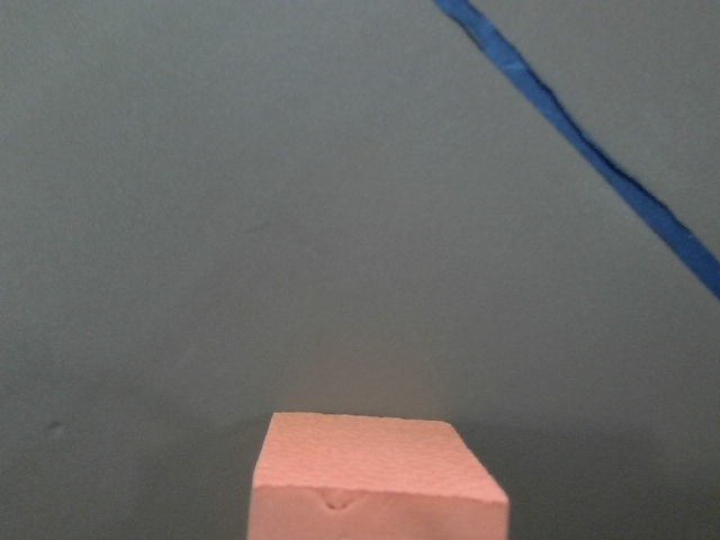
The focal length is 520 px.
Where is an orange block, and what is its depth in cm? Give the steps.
Pixel: (339, 477)
Endpoints: (253, 476), (489, 476)
Apparent size = 489 - 253 = 236 px
Real size ~ 5.8 cm
Distance = focal length * real size / apparent size = 520 * 5.8 / 236 = 12.8 cm
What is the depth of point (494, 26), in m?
0.18
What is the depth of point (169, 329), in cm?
17.2
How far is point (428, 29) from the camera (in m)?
0.18
